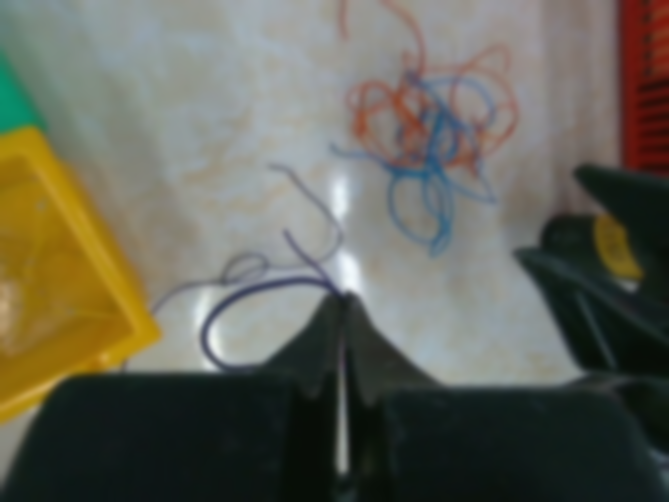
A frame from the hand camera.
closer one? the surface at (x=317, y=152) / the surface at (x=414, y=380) The surface at (x=414, y=380).
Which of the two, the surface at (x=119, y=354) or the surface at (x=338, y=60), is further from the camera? The surface at (x=338, y=60).
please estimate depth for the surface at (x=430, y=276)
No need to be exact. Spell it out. Thirty-six centimetres.
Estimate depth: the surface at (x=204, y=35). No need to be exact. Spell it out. Twenty-seven centimetres.
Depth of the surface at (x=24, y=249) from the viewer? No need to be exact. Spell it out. Twenty-five centimetres.
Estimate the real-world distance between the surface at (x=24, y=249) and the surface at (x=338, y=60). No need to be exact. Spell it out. Twenty-five centimetres.
